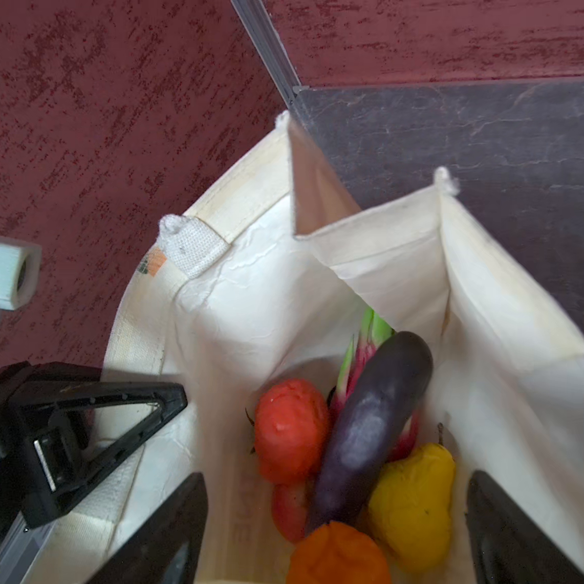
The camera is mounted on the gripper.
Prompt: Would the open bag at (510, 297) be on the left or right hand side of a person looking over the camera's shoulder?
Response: right

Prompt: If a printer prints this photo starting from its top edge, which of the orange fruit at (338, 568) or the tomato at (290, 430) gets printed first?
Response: the tomato

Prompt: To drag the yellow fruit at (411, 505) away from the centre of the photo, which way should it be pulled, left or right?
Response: right

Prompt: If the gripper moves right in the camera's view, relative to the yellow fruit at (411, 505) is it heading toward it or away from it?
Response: toward it

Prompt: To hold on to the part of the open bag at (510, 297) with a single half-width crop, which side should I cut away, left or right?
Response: left

